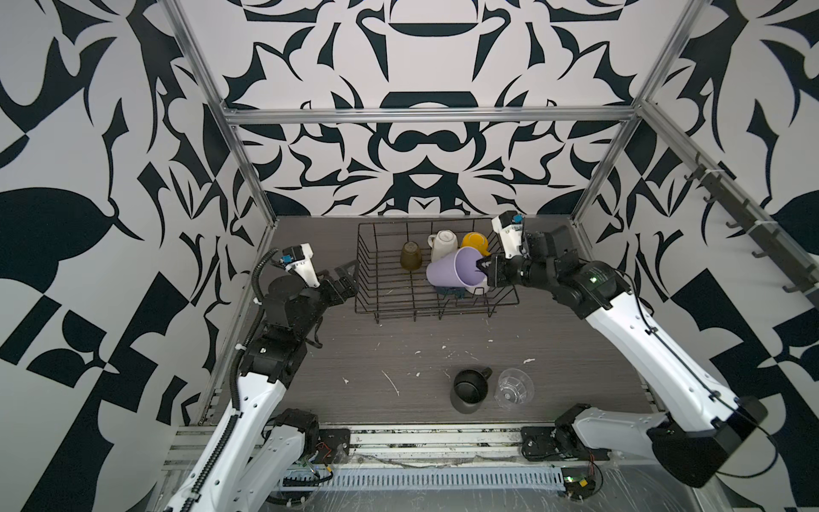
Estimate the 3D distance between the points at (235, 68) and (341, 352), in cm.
82.0
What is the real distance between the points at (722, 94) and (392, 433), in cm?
107.6
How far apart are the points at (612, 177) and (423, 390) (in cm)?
91.8
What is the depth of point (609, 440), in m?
0.57
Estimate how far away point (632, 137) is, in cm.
98.8
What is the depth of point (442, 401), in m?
0.82
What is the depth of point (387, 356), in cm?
90.1
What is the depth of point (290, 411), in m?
0.69
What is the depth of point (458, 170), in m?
1.13
